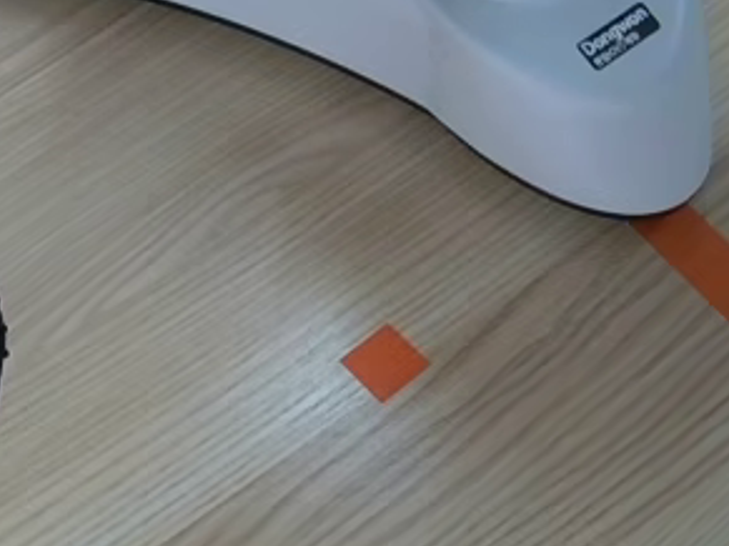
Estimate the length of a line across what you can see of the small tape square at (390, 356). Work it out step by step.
Actual span ≈ 2.0 cm
Edges: (362, 385), (408, 339)
Span in pixels = √((408 - 362)² + (385 - 339)²) = 65 px
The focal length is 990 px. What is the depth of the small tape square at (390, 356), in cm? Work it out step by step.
Depth = focal length · actual span / span in pixels = 990 · 2.0 / 65 = 30.5 cm
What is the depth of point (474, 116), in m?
0.29
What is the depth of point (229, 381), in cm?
30.3
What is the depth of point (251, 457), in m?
0.29
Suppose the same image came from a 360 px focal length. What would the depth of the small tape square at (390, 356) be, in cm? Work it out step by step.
Depth = focal length · actual span / span in pixels = 360 · 2.0 / 65 = 11.1 cm
